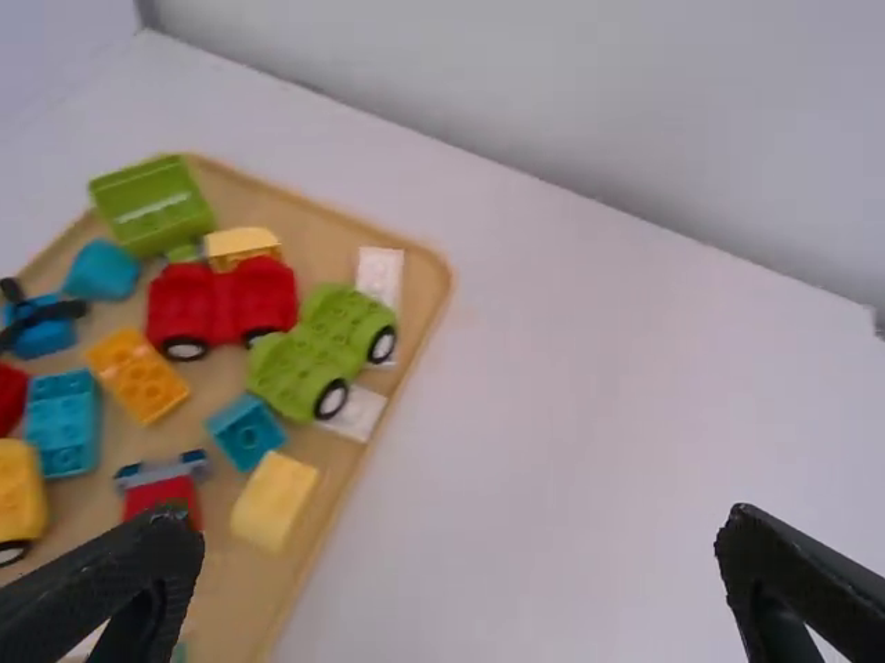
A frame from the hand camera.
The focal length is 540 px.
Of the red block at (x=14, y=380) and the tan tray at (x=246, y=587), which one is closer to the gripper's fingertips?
tan tray

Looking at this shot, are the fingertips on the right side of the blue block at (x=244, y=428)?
Yep

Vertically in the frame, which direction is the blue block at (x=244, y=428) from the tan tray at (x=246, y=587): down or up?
up

